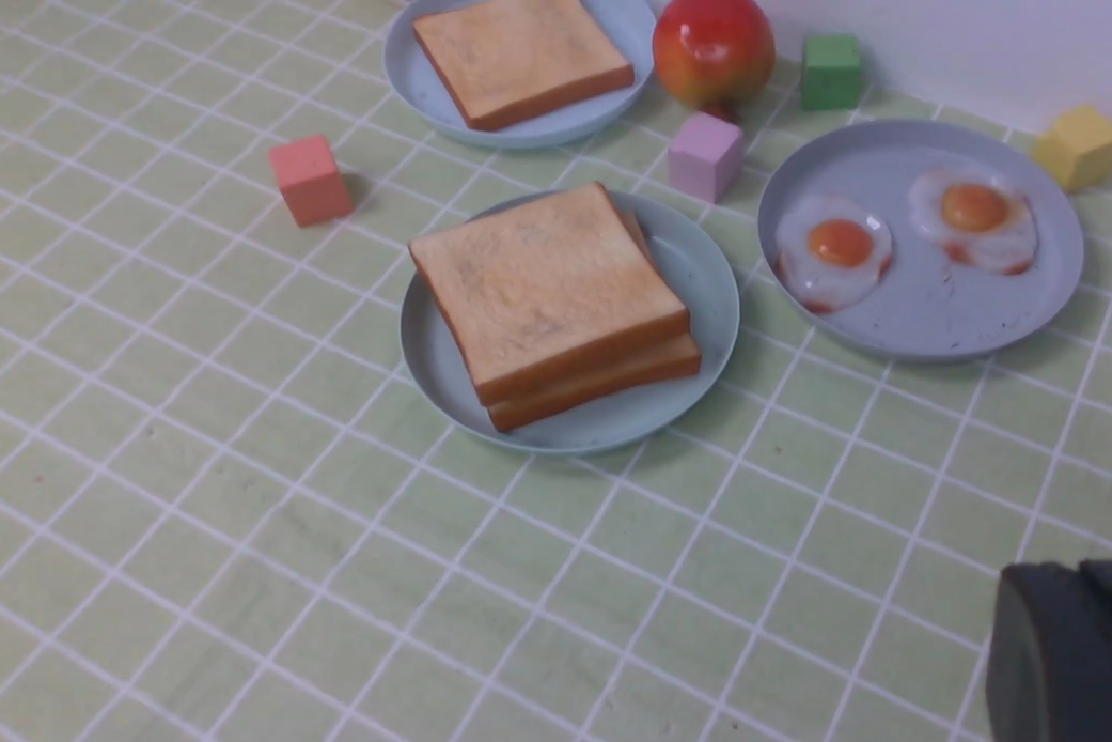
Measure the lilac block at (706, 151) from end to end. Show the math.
Actual size ≈ 4.8 cm
Opposite edges: (689, 194), (720, 120)
Apparent size = sqrt((720 - 689)^2 + (194 - 120)^2) = 80 px
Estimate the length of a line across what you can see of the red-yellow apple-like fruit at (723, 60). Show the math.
Actual size ≈ 7.5 cm
Opposite edges: (655, 60), (774, 60)
Apparent size = 774 - 655 = 119 px
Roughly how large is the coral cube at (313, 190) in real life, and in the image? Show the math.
Actual size ≈ 4.9 cm
Opposite edges: (295, 141), (324, 220)
Apparent size = sqrt((324 - 295)^2 + (220 - 141)^2) = 84 px
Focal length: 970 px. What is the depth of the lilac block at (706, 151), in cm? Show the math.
Distance from the camera = focal length * actual size / apparent size = 970 * 4.8 / 80 = 58.2 cm
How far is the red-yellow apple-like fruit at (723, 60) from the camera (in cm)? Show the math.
Distance from the camera = focal length * actual size / apparent size = 970 * 7.5 / 119 = 61.1 cm
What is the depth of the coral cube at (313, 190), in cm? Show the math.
Distance from the camera = focal length * actual size / apparent size = 970 * 4.9 / 84 = 56.6 cm
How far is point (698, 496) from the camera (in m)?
0.489
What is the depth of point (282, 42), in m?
0.693
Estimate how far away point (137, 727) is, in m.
0.430
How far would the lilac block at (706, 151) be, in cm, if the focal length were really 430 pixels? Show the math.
Distance from the camera = focal length * actual size / apparent size = 430 * 4.8 / 80 = 25.8 cm
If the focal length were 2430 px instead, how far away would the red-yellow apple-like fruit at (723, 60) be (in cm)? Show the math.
Distance from the camera = focal length * actual size / apparent size = 2430 * 7.5 / 119 = 153.2 cm
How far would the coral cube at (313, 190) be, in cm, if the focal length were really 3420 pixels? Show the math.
Distance from the camera = focal length * actual size / apparent size = 3420 * 4.9 / 84 = 199.5 cm
